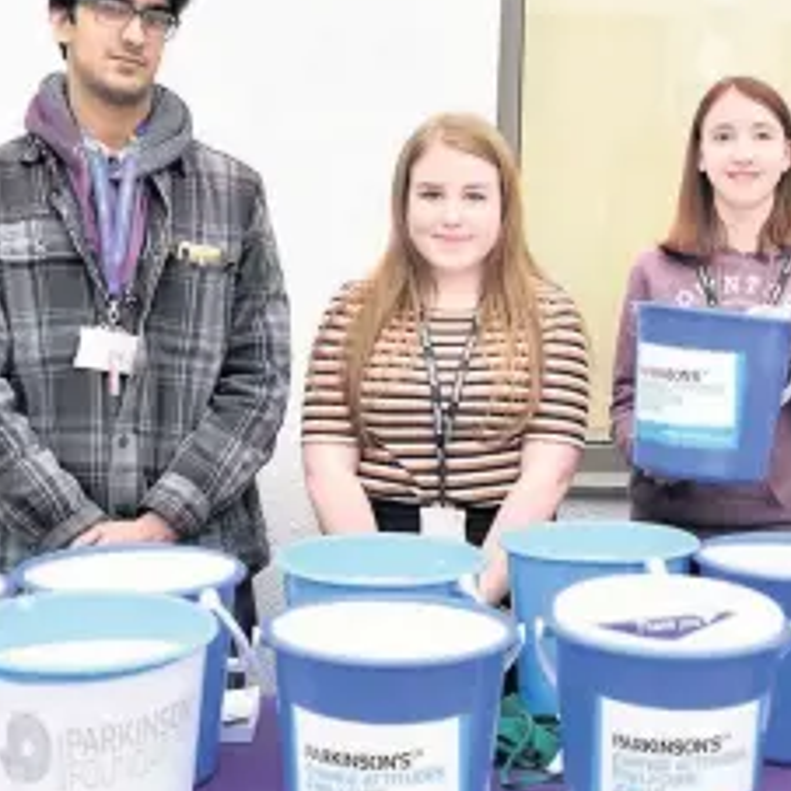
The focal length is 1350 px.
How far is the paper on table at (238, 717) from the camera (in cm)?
138.0
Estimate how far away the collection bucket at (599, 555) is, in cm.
128.2
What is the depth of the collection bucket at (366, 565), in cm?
128.5
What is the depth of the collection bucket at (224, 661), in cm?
123.3
